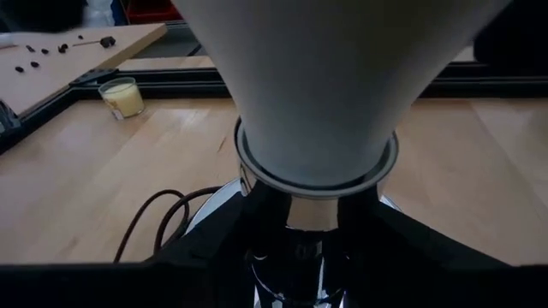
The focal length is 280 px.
Along the camera's viewing axis, the white lightbulb at (x=317, y=85) is 54 mm out.
Along the camera's viewing axis, the spot at pixel (x=189, y=262) is 57 mm out.
Along the camera's viewing axis, the spot at pixel (x=351, y=25) is 45 mm out.
Along the camera's viewing axis, the spot at pixel (x=245, y=138) is 84 mm out.
